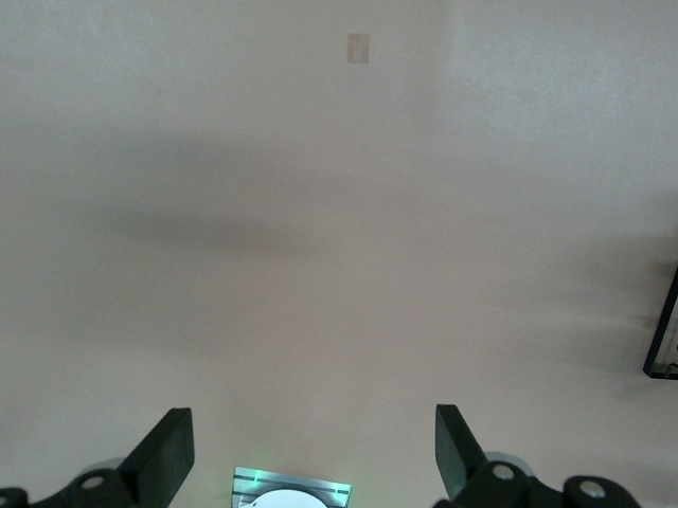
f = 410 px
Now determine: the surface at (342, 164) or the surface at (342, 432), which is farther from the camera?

the surface at (342, 432)

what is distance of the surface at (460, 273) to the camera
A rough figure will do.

54 cm

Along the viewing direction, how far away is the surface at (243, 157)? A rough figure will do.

50 cm

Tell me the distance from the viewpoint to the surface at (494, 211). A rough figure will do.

51 cm

